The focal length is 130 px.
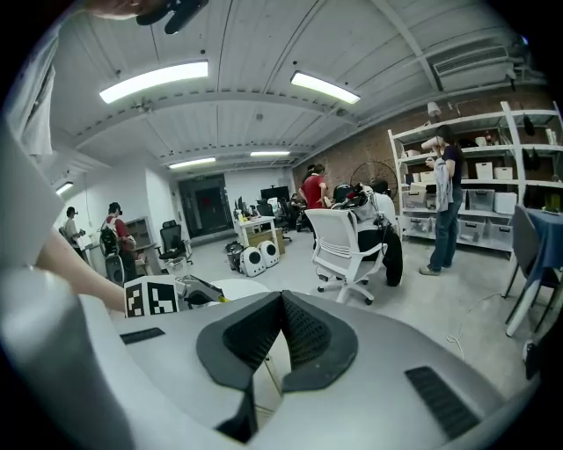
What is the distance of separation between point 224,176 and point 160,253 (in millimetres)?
3362

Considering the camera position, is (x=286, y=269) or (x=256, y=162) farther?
(x=256, y=162)

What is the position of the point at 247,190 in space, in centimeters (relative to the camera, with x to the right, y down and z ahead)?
(-134.7, -136.7, 490.5)

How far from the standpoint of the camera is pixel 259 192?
5.074 m

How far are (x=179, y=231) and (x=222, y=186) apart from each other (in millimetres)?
2557

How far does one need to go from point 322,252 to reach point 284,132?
3.351 m

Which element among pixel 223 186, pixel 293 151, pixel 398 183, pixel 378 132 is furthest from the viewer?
pixel 223 186

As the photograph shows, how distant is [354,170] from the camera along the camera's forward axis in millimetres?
3143

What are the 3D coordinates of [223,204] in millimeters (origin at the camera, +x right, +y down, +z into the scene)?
(-2186, -804, 4667)

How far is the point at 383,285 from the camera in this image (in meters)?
1.136

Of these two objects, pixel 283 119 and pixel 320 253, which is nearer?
pixel 320 253

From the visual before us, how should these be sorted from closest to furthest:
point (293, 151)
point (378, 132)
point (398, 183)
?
point (398, 183) → point (378, 132) → point (293, 151)

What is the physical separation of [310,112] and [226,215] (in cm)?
419.3

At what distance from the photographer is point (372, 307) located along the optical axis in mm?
927

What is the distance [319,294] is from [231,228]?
171.85 inches

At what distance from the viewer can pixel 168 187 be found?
3.259 meters

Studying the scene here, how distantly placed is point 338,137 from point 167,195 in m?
5.171

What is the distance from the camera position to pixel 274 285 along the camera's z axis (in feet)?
5.172

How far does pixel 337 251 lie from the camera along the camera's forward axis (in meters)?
0.969

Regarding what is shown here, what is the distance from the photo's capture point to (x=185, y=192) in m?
4.177

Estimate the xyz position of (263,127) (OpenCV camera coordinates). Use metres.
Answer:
(-0.462, -2.337, 2.734)

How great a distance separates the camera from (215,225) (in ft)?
15.418

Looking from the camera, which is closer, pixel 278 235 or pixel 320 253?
pixel 320 253
